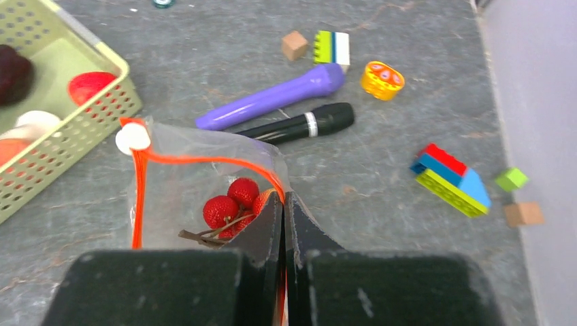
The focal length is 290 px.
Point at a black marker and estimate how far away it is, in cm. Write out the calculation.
Location: (323, 121)
Endpoints: (260, 140), (352, 111)
Apparent size = √((352 − 260)² + (140 − 111)²) = 96 px
Physical size ≈ 13.8 cm
Depth = focal length × physical size / apparent size = 290 × 13.8 / 96 = 41.7 cm
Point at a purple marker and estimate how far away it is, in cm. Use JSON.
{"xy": [321, 81], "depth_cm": 43.6}
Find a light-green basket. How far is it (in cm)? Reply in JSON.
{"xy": [43, 32], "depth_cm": 43.6}
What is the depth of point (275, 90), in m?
0.43
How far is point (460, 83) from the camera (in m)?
0.51
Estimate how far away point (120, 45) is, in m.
0.47
